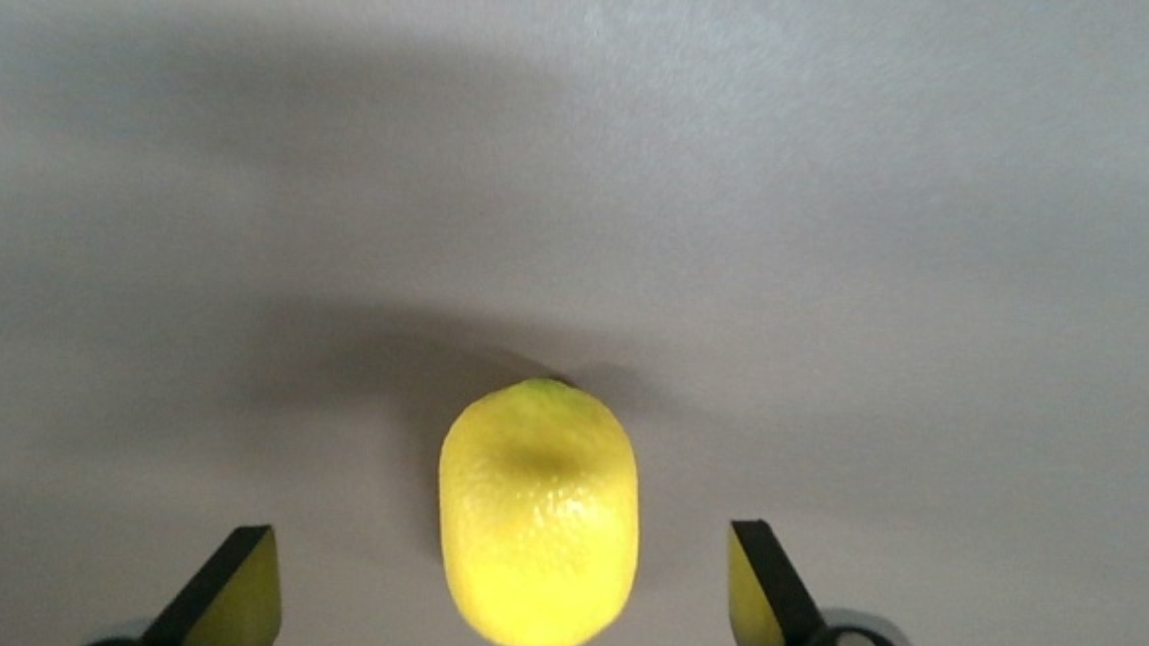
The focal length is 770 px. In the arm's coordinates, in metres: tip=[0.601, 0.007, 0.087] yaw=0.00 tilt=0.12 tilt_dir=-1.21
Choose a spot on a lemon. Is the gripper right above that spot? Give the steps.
Lemon: pixel (535, 516)
Spot straight below the gripper: (506, 441)
Gap right in the image: about 0.007 m
Gap up in the image: about -0.017 m
Image right, in the arm's axes = (cos(yaw), sin(yaw)) = (cos(0.00), sin(0.00)) = (1.000, 0.000)
Image up, in the arm's axes = (-sin(yaw), cos(yaw)) = (0.000, 1.000)
Move = gap right * image right + gap up * image up = 0.007 * (1.000, 0.000) + (-0.017) * (0.000, 1.000) = (0.007, -0.017) m
New position = tip + move = (0.601, 0.007) + (0.007, -0.017) = (0.608, -0.010) m
Distance to move = sqrt(0.007^2 + (-0.017)^2) = 0.018 m
Lined up (within 0.02 m)? 0.018 < 0.02, so yes
